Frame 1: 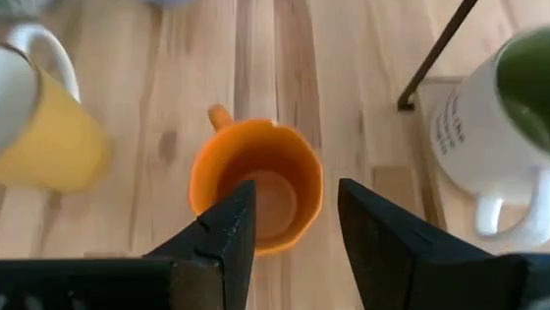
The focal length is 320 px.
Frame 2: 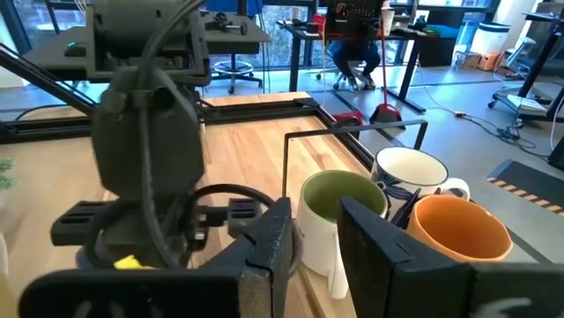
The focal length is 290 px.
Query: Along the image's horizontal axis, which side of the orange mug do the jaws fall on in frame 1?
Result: Right
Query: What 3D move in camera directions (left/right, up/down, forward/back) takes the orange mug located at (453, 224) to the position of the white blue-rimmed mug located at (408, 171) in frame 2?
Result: Left 4.0 cm; up 5.7 cm; forward 2.5 cm
